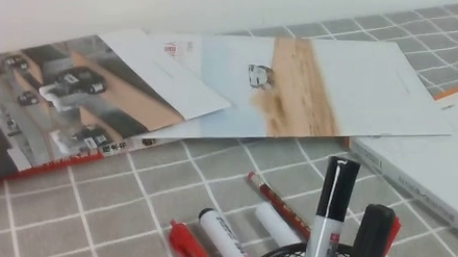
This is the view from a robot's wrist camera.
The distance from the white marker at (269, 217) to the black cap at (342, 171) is 7 inches.
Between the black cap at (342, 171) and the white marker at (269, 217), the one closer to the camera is the black cap.
